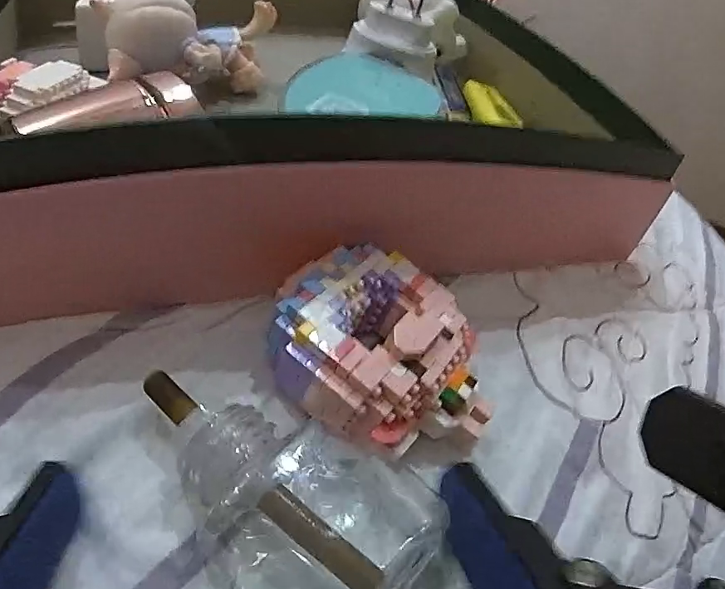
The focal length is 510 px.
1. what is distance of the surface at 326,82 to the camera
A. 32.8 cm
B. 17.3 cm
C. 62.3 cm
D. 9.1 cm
B
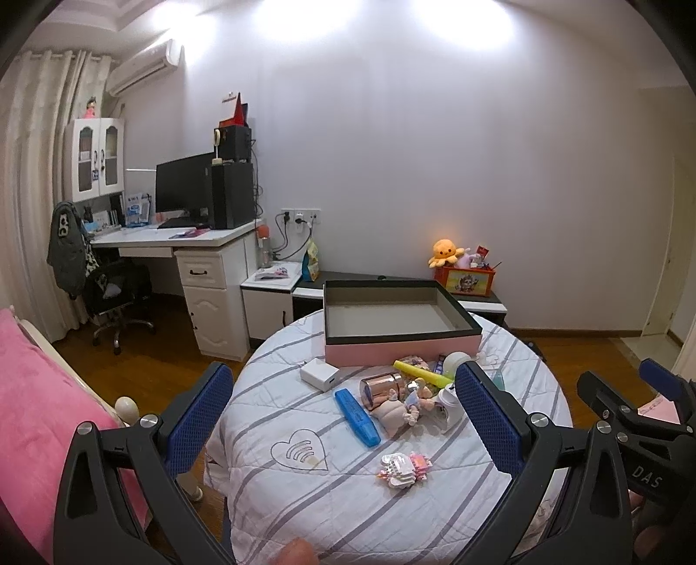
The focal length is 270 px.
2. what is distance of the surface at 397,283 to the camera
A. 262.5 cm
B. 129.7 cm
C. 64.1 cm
C
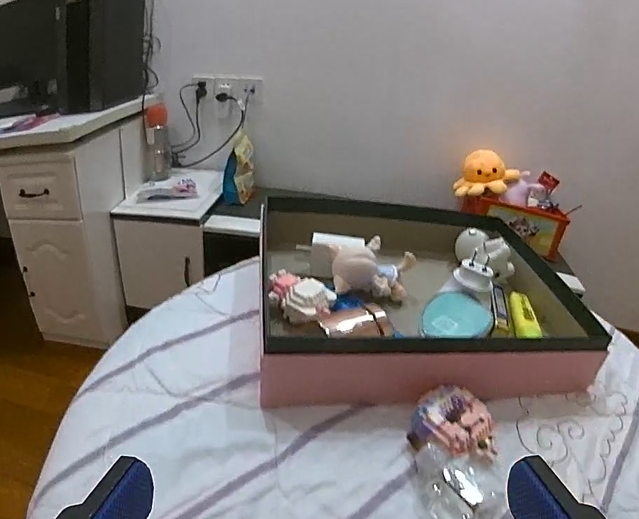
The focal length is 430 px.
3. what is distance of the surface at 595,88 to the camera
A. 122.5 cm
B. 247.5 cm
A
